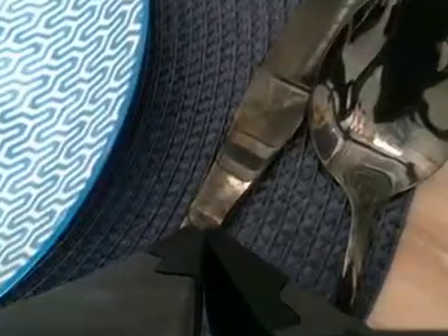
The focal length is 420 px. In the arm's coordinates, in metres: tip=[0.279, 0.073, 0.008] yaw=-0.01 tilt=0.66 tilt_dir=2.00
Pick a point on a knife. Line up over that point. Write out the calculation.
Knife: at (260, 117)
Where the gripper would land: (217, 250)
Gap right in the picture ≈ 0.015 m
Gap up in the picture ≈ 0.038 m
Picture right, in the arm's axes = (cos(yaw), sin(yaw)) = (cos(-0.01), sin(-0.01)) = (1.000, -0.010)
Picture up, in the arm's axes = (-sin(yaw), cos(yaw)) = (0.010, 1.000)
Move = gap right · picture right + gap up · picture up = 0.015 · (1.000, -0.010) + 0.038 · (0.010, 1.000) = (0.015, 0.038) m
New position = tip + move = (0.279, 0.073) + (0.015, 0.038) = (0.294, 0.111) m
Length of the move = √(0.015² + 0.038²) = 0.041 m
Lined up before the move (within 0.02 m)? 0.041 ≥ 0.02, so no
